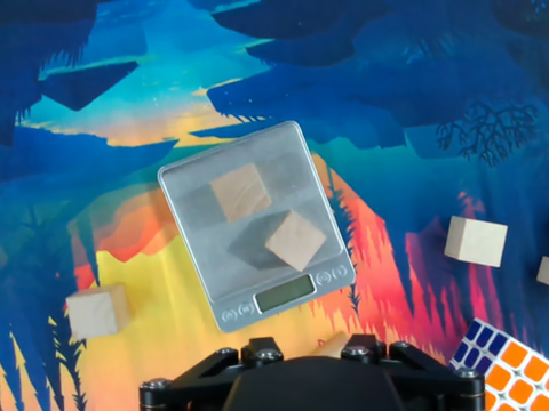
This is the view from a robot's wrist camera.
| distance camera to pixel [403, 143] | 15 in |
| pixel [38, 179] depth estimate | 15 in |
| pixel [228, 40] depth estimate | 15 in |
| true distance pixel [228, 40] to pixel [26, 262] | 8 in |
